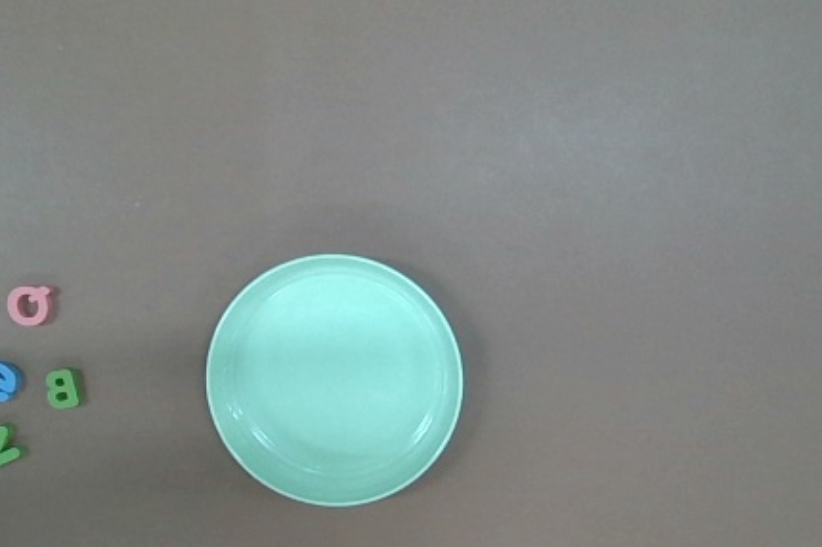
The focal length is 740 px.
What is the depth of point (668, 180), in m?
0.568
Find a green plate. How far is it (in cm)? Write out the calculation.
Pixel: (333, 356)
Edge pixels: (207, 380), (461, 380)
Size in pixels = 461 - 207 = 254 px
Actual size ≈ 19.6 cm
Distance = focal length × actual size / size in pixels = 740 × 19.6 / 254 = 57.1 cm
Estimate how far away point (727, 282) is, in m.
0.579
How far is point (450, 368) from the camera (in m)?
0.574
